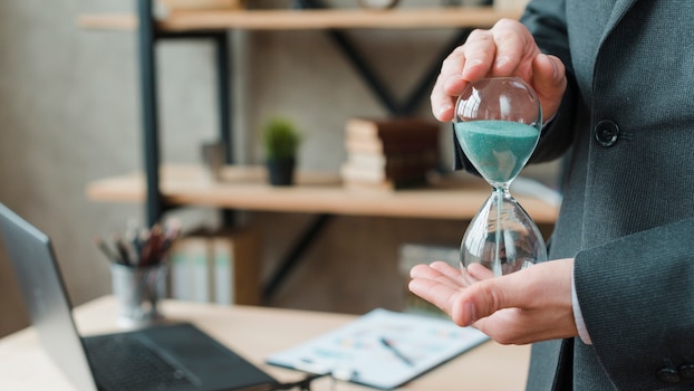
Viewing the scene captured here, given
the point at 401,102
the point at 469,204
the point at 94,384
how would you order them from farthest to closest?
1. the point at 401,102
2. the point at 469,204
3. the point at 94,384

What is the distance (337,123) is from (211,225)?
21.6 inches

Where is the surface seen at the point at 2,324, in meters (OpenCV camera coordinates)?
(-1.22, 0.46, 3.24)

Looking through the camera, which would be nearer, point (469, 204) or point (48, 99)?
point (469, 204)

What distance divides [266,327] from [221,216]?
1380mm

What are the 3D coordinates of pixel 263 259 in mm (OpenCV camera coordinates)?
(-274, 212, 3006)

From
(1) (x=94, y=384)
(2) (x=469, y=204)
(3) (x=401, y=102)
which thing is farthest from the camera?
(3) (x=401, y=102)

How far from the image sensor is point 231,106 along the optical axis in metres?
2.93

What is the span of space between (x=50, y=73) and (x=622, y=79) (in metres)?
2.49

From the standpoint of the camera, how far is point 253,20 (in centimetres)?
247

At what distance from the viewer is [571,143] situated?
1174 mm

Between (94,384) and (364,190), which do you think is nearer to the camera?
(94,384)

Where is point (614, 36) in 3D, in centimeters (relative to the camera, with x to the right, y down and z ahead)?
(28, -17, 95)

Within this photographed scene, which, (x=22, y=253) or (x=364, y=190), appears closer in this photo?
(x=22, y=253)

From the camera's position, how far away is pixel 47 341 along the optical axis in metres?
1.45

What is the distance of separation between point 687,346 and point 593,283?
10 centimetres

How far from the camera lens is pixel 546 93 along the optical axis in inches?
39.2

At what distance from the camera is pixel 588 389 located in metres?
0.99

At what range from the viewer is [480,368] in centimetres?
145

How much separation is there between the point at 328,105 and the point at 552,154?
171cm

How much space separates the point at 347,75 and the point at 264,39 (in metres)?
0.29

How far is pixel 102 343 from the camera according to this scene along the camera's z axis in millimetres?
1526

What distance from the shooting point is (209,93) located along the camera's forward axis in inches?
115
